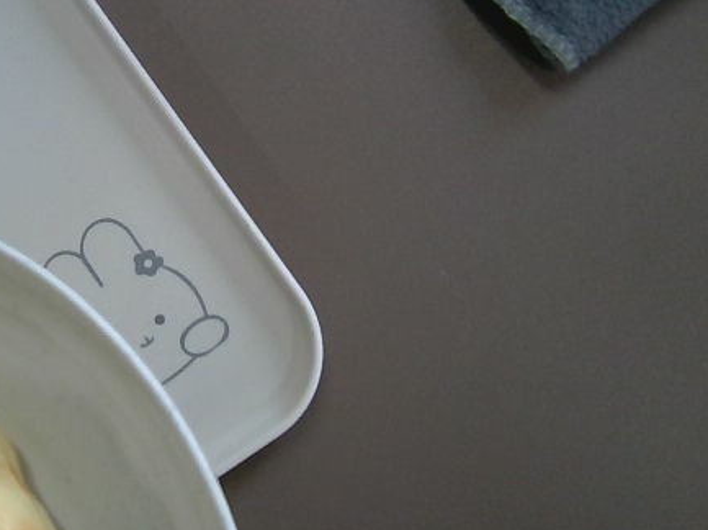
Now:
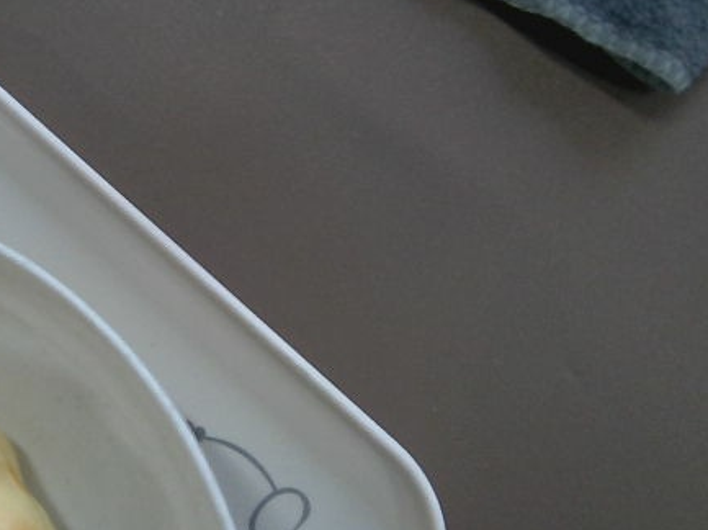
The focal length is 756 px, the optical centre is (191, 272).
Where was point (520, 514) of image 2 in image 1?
[384, 364]
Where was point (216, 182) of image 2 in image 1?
[214, 70]
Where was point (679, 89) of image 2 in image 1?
[569, 67]
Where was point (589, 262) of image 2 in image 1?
[476, 186]
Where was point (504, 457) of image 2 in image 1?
[381, 319]
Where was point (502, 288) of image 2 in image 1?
[409, 193]
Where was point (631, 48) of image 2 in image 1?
[539, 28]
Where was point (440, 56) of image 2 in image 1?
[403, 9]
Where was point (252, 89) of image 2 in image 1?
[257, 4]
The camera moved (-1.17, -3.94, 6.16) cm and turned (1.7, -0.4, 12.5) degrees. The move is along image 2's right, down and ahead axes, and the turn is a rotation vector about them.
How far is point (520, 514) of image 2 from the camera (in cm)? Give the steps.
Same point in image 1: (384, 364)
Lens distortion: small
Corrected for the turn = (384, 364) rotated by (-1.7, 0.4, -12.5) degrees = (408, 342)
Disparity in y = 342 − 514 = -172 px
Pixels from centre = 342 − 272 = 70 px
Depth = (focal length × move down − pixels from centre × move ahead) / disparity = (756 × (-3.94) − 70 × 6.16) / (-172) = (-2978.64 − 431.2) / (-172) = -3409.84 / (-172) = 19.8 cm
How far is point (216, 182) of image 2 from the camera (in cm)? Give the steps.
Same point in image 1: (214, 70)
Lens distortion: small
Corrected for the turn = (214, 70) rotated by (-1.7, 0.4, -12.5) degrees = (178, 93)
Disparity in y = 93 − 182 = -89 px
Pixels from centre = 93 − 272 = -179 px
Depth = (focal length × move down − pixels from centre × move ahead) / disparity = (756 × (-3.94) − (-179) × 6.16) / (-89) = (-2978.64 − (-1102.64)) / (-89) = -1876 / (-89) = 21.1 cm
